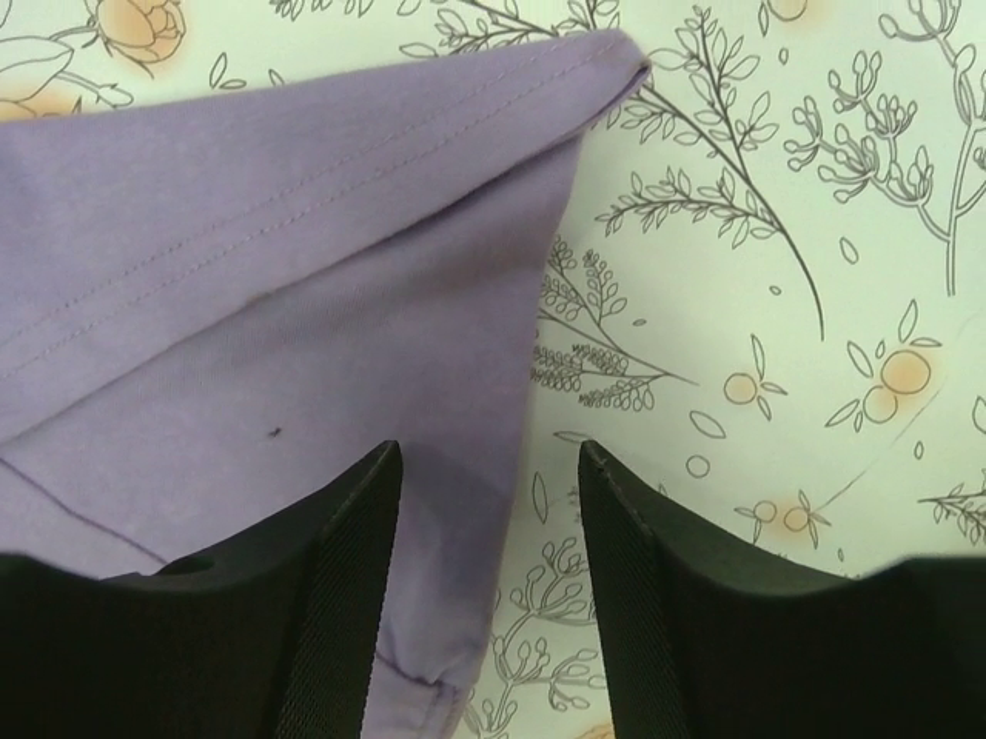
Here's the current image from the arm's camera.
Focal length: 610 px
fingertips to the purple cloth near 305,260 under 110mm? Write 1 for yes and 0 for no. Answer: 1
